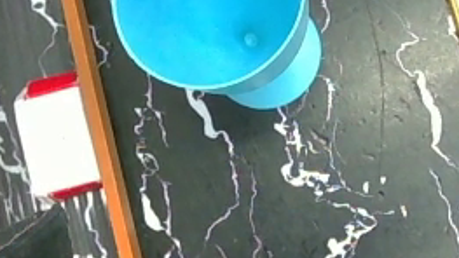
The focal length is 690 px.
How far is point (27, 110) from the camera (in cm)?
45.6
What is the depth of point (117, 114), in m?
0.47
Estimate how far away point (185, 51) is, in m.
0.35
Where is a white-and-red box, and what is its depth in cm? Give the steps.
Pixel: (56, 147)
Edge pixels: (41, 78), (69, 197)
Size in the image = √((69 - 41)² + (197 - 78)²) = 122 px
Physical size ≈ 8.2 cm
Depth = focal length × physical size / size in the image = 690 × 8.2 / 122 = 46.4 cm
